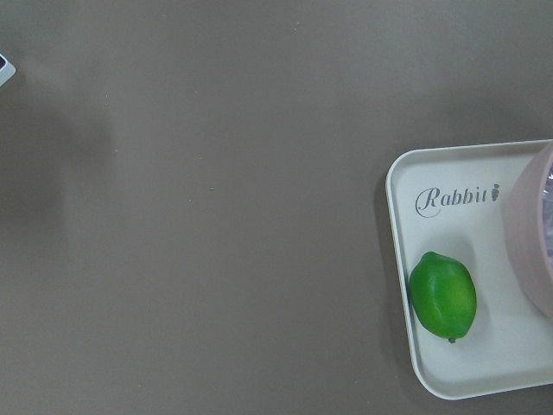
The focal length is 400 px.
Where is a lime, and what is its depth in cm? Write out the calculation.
Location: (442, 296)
Endpoints: (426, 328), (460, 262)
Apparent span = sqrt((460 - 426)**2 + (328 - 262)**2) = 74 px
Actual span ~ 6.1 cm
Depth = focal length * actual span / apparent span = 400 * 6.1 / 74 = 33.0 cm
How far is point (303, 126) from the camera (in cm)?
37.3
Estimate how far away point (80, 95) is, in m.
0.355
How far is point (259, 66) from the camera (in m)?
0.377
